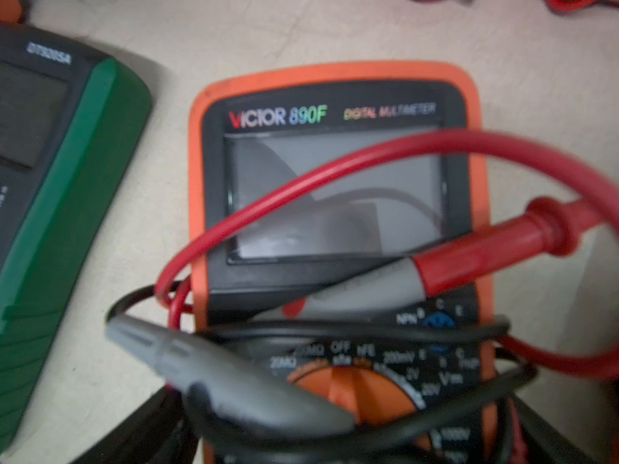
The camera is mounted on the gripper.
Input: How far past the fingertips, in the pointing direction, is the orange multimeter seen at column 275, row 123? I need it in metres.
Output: 0.011 meters
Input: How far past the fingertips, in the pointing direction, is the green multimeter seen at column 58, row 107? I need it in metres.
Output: 0.050 meters
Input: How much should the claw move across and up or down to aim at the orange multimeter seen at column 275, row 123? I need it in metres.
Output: 0.016 meters left / 0.080 meters up
